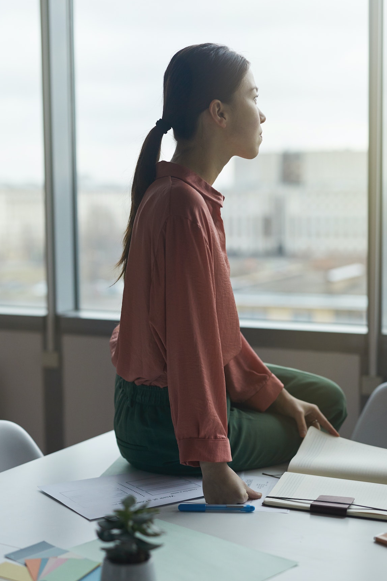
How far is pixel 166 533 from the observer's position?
998 mm

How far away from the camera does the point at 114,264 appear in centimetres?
271

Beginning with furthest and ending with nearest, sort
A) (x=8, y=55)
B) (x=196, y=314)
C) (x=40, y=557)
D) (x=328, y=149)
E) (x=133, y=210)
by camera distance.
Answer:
(x=8, y=55) → (x=328, y=149) → (x=133, y=210) → (x=196, y=314) → (x=40, y=557)

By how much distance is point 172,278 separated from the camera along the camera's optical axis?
1.21 meters

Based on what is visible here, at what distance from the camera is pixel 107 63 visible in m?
2.61

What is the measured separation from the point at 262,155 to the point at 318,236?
14.1 inches

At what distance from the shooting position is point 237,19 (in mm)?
2350

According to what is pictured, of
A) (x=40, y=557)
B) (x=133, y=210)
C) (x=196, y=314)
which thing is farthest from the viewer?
(x=133, y=210)

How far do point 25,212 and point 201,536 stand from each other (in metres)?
2.09

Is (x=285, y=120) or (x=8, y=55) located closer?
(x=285, y=120)

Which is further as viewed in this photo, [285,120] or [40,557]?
[285,120]

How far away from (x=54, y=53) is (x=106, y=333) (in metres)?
1.14

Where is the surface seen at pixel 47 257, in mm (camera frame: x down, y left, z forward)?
(-133, 599, 2638)

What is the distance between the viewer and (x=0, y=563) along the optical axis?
89 cm

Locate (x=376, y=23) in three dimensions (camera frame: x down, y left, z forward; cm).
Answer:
(-86, -59, 207)

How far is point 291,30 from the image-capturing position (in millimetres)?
2279

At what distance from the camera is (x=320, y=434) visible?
1.46 meters

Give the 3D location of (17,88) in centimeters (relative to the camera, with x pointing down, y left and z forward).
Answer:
(-88, 76, 277)

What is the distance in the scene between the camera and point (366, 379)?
7.01 ft

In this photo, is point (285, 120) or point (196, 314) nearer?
point (196, 314)

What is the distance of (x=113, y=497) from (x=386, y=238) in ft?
4.57

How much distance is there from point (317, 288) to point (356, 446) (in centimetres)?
103

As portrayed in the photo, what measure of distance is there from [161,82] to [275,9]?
512mm
